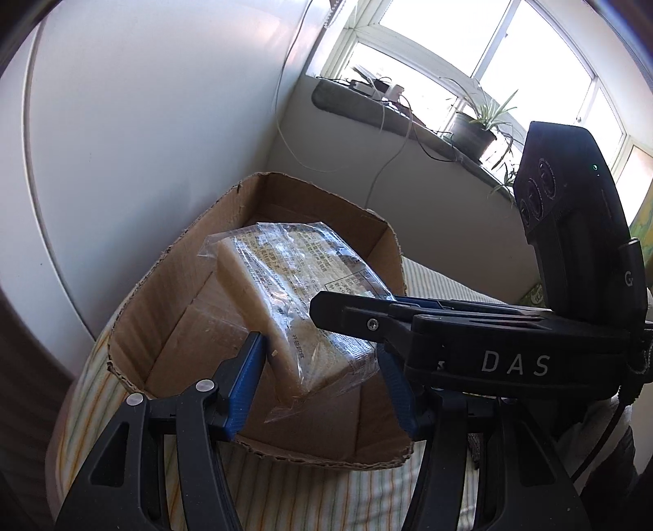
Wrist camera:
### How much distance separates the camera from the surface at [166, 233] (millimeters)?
233

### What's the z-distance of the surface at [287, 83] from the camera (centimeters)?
42

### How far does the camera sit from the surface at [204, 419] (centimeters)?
6

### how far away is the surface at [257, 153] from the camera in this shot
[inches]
19

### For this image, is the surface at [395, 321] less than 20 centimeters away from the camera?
Yes

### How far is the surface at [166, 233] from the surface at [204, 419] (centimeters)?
24

